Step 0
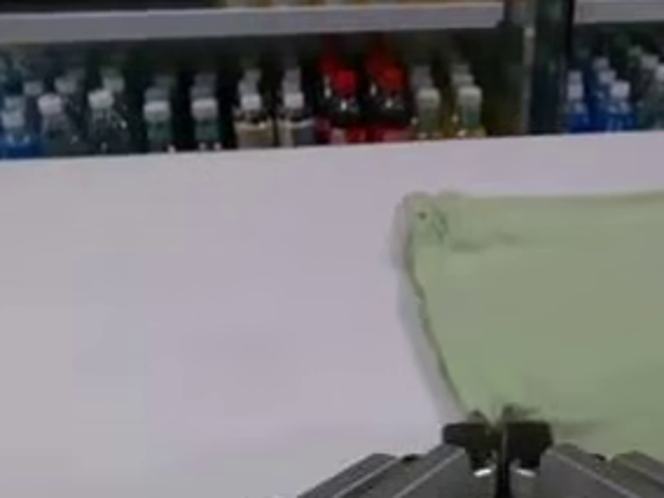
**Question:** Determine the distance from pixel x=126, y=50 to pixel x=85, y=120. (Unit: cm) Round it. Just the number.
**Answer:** 22

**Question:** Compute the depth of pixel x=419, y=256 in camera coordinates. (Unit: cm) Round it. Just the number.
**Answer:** 42

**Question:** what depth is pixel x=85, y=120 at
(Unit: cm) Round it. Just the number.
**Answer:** 127

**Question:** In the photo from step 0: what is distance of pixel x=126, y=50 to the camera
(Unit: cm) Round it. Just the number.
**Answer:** 143

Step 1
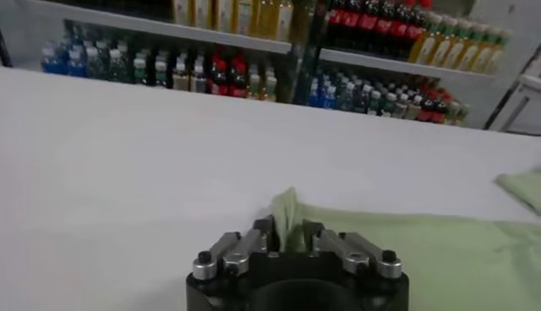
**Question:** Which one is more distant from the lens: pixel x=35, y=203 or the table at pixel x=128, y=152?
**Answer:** table at pixel x=128, y=152

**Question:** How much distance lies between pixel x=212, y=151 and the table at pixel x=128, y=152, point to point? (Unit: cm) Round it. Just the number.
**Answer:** 8

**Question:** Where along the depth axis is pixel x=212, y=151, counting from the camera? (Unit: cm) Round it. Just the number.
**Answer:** 29

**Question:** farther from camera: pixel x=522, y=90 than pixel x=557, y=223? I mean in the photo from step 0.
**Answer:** Yes

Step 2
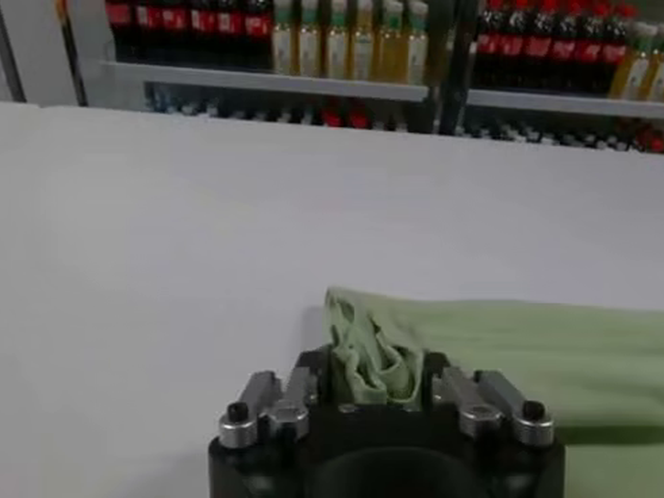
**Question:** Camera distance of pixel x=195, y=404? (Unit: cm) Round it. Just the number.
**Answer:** 24

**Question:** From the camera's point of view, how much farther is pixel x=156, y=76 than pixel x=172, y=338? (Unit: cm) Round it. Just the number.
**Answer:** 95

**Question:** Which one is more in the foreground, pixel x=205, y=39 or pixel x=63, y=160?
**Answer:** pixel x=63, y=160

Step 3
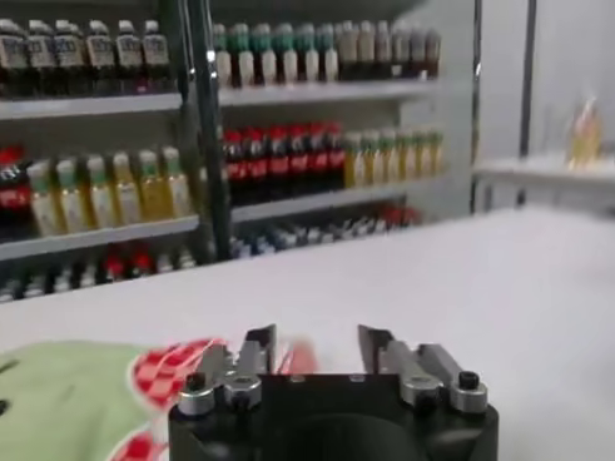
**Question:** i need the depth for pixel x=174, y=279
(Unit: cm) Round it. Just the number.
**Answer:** 53

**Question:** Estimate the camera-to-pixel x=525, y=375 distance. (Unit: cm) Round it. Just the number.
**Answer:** 31

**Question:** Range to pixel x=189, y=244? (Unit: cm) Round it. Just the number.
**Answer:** 144

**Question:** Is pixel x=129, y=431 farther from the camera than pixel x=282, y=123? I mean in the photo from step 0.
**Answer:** No

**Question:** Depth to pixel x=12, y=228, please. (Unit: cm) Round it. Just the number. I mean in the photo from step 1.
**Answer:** 18

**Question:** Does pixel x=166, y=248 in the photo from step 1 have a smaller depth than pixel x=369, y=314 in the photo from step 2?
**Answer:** Yes

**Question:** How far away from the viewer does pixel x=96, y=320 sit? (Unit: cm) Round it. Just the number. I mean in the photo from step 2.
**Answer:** 28

